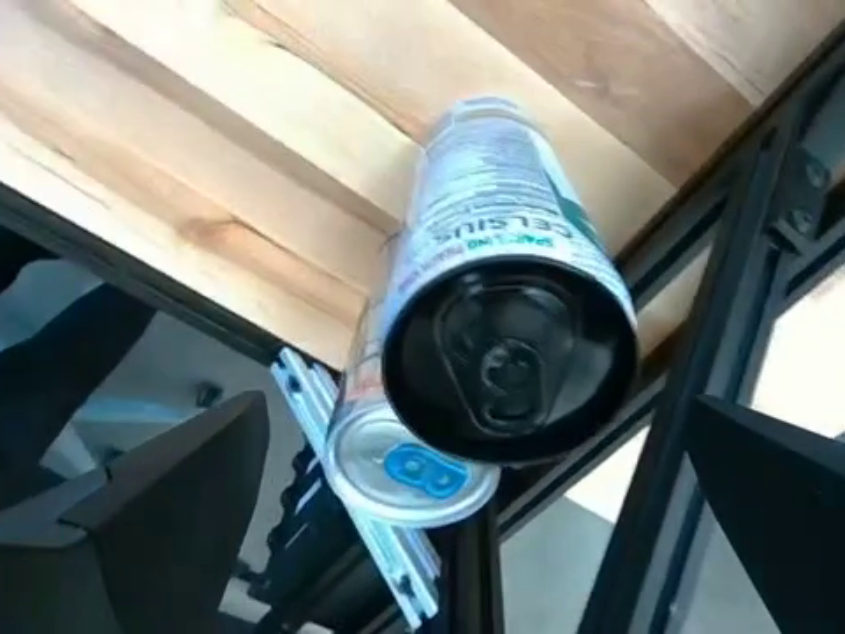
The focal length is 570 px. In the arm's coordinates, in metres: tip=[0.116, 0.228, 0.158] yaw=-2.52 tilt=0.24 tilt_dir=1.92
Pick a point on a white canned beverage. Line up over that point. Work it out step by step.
White canned beverage: pixel (502, 265)
Where the gripper would land: (492, 366)
Offset right in the picture ≈ 0.000 m
Offset up in the picture ≈ 0.023 m
Picture right, in the arm's axes = (cos(yaw), sin(yaw)) = (cos(-2.52), sin(-2.52)) = (-0.813, -0.582)
Picture up, in the arm's axes = (-sin(yaw), cos(yaw)) = (0.582, -0.813)
Move = offset right × picture right + offset up × picture up = 0.000 × (-0.813, -0.582) + 0.023 × (0.582, -0.813) = (0.013, -0.019) m
Target = tip + move = (0.116, 0.228) + (0.013, -0.019) = (0.129, 0.209) m
Distance to move = √(0.013² + (-0.019)²) = 0.023 m
Lined up before the move (within 0.02 m)? 0.023 ≥ 0.02, so no
